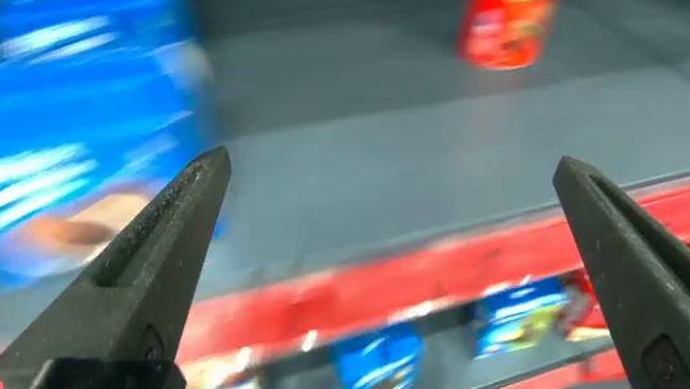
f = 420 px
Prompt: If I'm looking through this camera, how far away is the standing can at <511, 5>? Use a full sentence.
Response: The estimated depth of the standing can at <511, 5> from the camera is 33.2 cm.

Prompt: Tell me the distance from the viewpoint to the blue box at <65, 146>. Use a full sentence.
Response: The distance between the lens and the blue box at <65, 146> is 18.8 cm.

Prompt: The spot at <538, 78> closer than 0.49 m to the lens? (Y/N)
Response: Y

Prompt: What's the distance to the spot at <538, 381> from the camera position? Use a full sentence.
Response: In camera coordinates, the spot at <538, 381> has a depth of 62.2 cm.

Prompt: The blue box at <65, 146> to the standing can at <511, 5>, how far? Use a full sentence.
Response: The straight-line distance between the blue box at <65, 146> and the standing can at <511, 5> is 32.5 cm.

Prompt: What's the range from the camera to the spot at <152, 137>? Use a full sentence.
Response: In this image, the depth of the spot at <152, 137> is roughly 19.8 cm.

